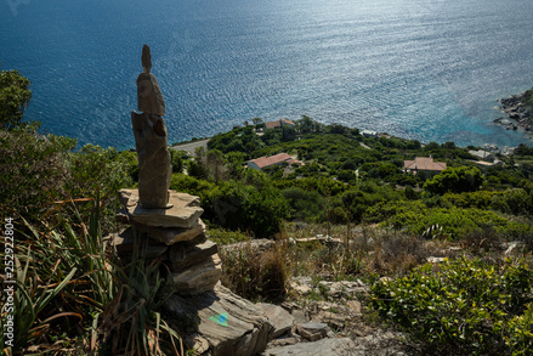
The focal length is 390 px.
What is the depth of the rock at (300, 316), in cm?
572.7
